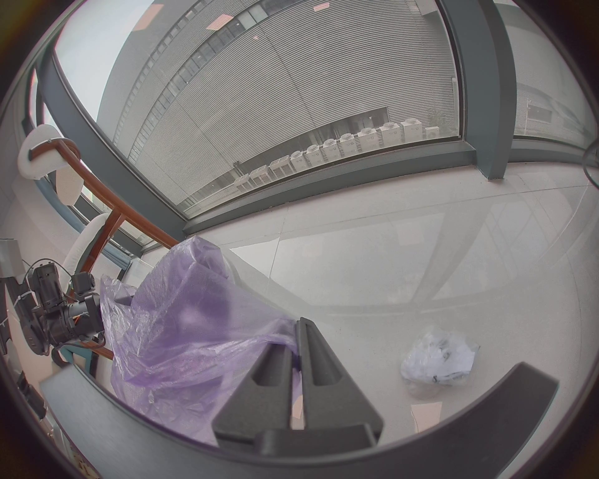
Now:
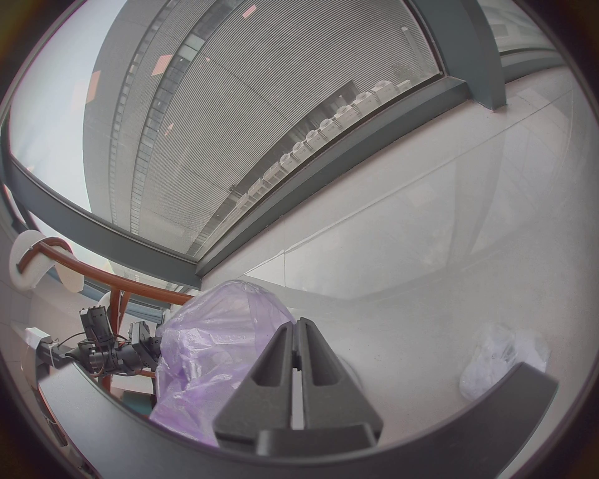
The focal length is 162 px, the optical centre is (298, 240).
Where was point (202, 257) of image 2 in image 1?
[194, 216]
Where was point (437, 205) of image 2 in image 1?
[414, 232]
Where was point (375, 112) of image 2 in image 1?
[394, 148]
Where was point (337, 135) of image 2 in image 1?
[354, 155]
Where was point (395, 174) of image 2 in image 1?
[391, 201]
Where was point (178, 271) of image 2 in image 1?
[168, 221]
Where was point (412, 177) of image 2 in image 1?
[403, 207]
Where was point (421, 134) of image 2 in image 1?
[422, 178]
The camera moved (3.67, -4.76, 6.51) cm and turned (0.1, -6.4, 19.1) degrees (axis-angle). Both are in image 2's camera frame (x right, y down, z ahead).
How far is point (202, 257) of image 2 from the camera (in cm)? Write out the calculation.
Same point in image 1: (194, 216)
Lens distortion: too large to triangulate
Depth ≈ 87.3 cm
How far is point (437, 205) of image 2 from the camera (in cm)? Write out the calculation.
Same point in image 1: (414, 232)
Lens distortion: too large to triangulate
Depth ≈ 21.7 cm
